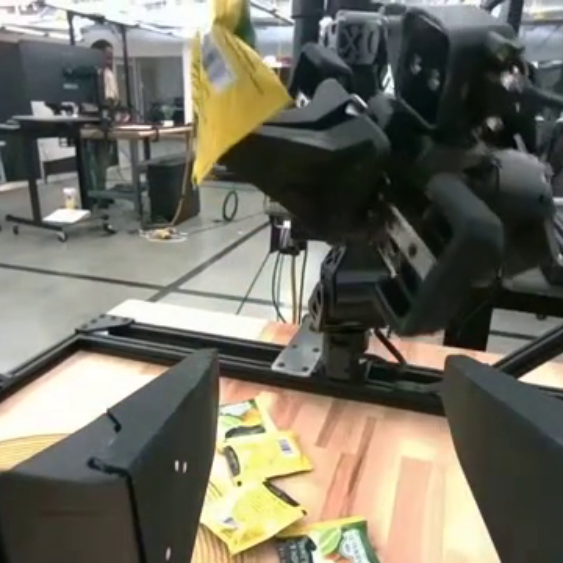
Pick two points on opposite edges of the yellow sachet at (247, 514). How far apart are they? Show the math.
True size ≈ 6.9 cm
Opposite edges: (213, 531), (286, 495)
Size in the image = √((286 - 213)² + (531 - 495)²) = 81 px
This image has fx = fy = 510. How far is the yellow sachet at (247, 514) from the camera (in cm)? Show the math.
Distance from the camera = focal length × true size / size in the image = 510 × 6.9 / 81 = 43.4 cm
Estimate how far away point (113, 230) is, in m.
4.531
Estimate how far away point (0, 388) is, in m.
0.580
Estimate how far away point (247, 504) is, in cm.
42.9
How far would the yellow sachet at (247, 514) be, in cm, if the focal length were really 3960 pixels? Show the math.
Distance from the camera = focal length × true size / size in the image = 3960 × 6.9 / 81 = 337.3 cm
